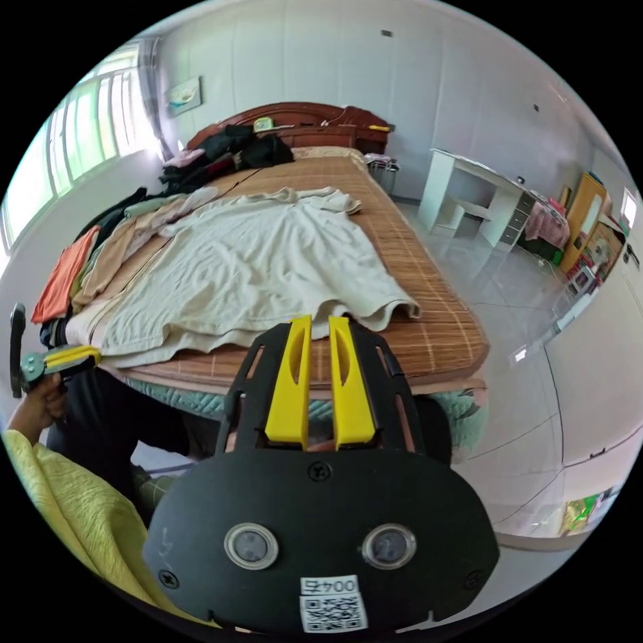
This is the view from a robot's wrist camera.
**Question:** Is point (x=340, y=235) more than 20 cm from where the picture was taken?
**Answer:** yes

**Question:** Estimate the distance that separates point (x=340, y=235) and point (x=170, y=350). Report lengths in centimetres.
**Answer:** That's roughly 38.0 cm.

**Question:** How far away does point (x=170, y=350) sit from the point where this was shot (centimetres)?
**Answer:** Maybe 20.3 cm.

